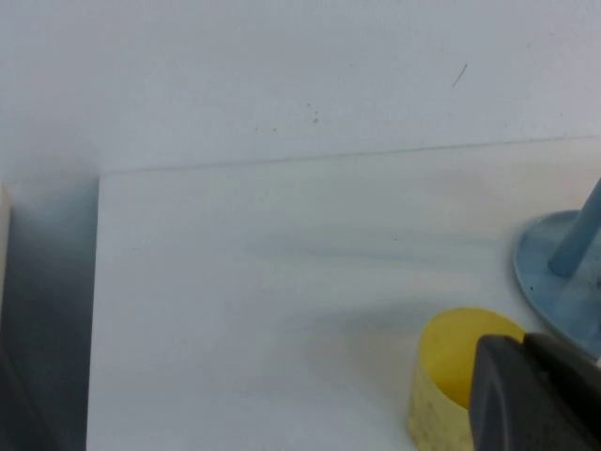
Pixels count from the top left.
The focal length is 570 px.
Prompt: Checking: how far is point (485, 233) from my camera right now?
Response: about 57.5 cm

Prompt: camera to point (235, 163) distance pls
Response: about 63.0 cm

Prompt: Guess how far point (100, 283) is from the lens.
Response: about 50.8 cm

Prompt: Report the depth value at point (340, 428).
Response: about 41.3 cm

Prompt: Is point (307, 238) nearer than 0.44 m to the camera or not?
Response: no

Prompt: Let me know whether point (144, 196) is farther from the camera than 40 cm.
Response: yes

